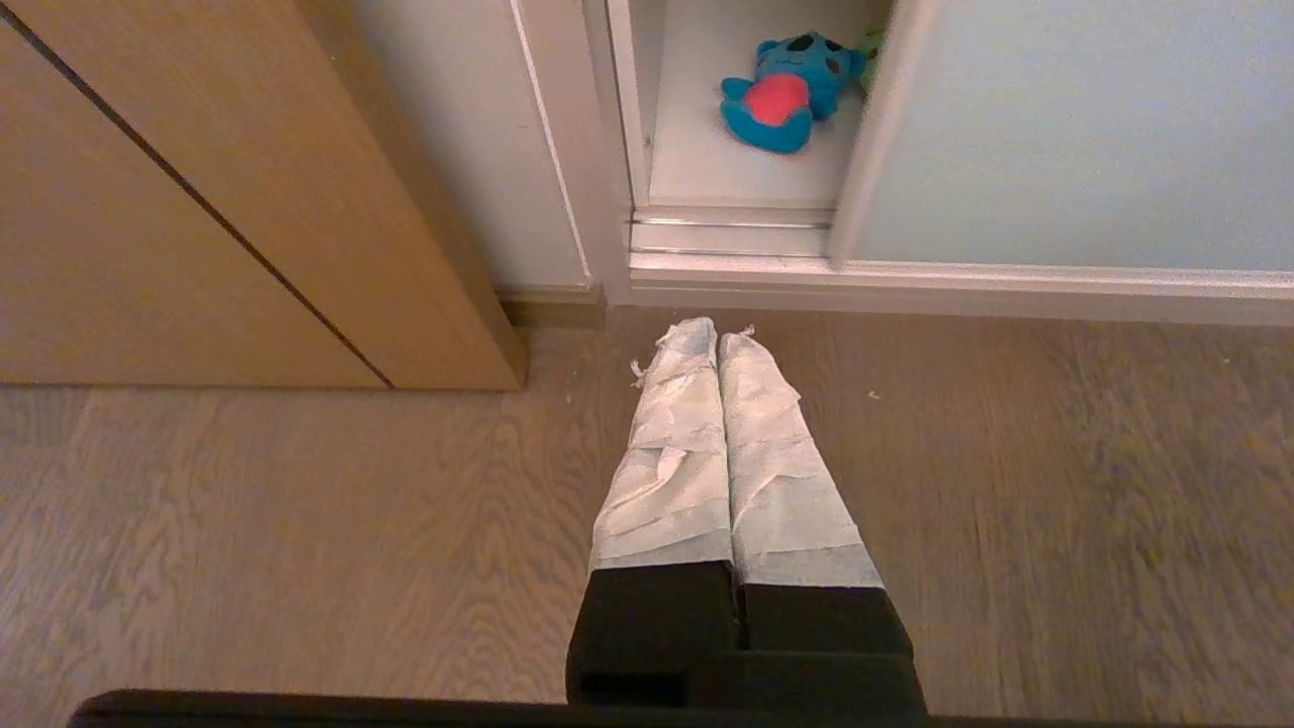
* **the small blue plush toy seen at 806,67 width across:** 6.3 inches.
* **the small blue plush toy seen at 806,67 z-depth:** 31.1 inches.
